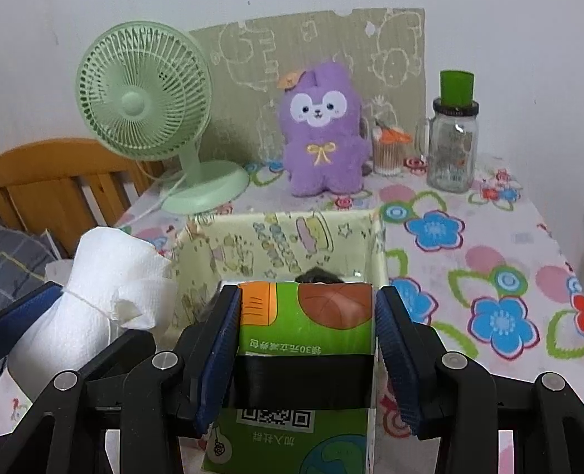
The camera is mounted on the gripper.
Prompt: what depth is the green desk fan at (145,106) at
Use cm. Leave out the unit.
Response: 40.7

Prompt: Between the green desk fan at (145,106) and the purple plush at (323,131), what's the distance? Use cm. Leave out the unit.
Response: 26.6

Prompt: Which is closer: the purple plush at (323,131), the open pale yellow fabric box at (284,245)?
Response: open pale yellow fabric box

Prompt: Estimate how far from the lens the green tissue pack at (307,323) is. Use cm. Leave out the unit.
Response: 10.9

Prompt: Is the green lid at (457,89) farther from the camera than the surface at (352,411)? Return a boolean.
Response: True

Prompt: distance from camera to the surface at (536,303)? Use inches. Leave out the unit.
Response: 11.9

